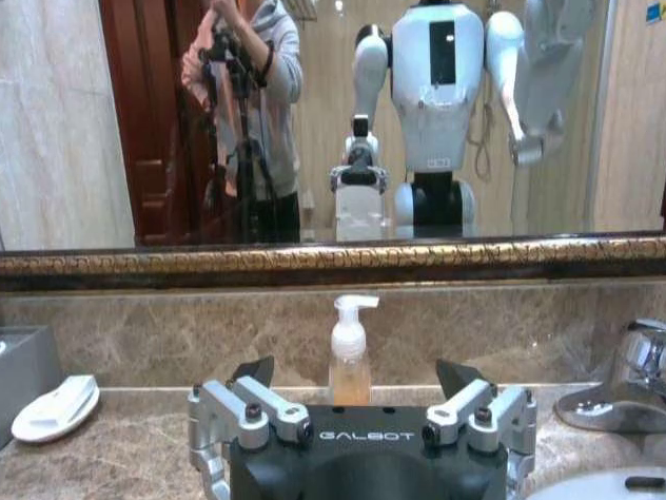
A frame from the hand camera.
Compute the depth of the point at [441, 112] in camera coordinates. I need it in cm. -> 96.7cm
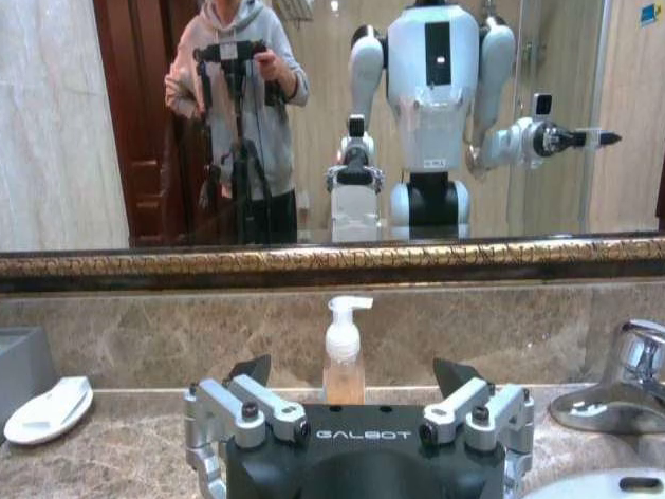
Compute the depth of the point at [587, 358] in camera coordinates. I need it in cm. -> 48.4cm
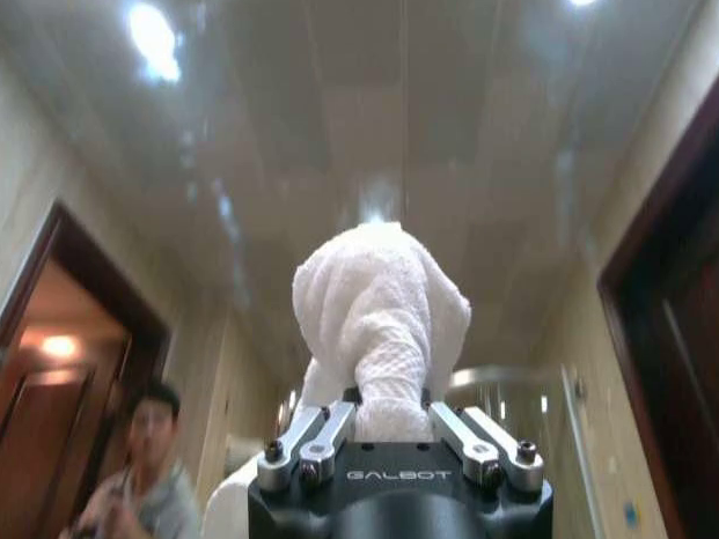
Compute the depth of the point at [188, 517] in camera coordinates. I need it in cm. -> 134.1cm
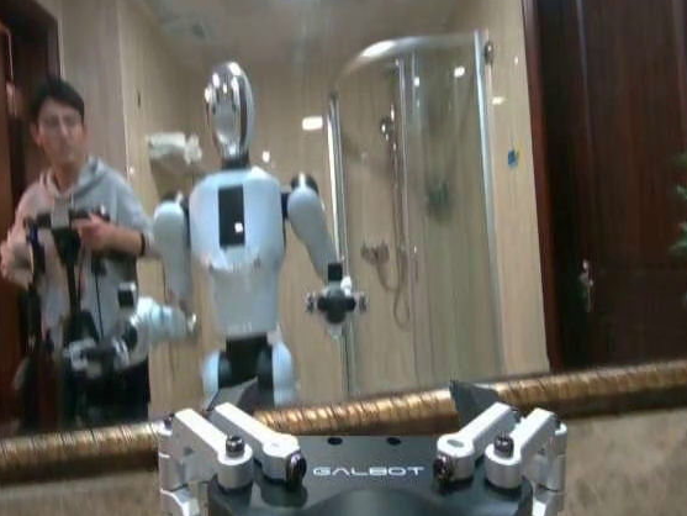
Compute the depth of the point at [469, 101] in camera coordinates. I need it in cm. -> 231.1cm
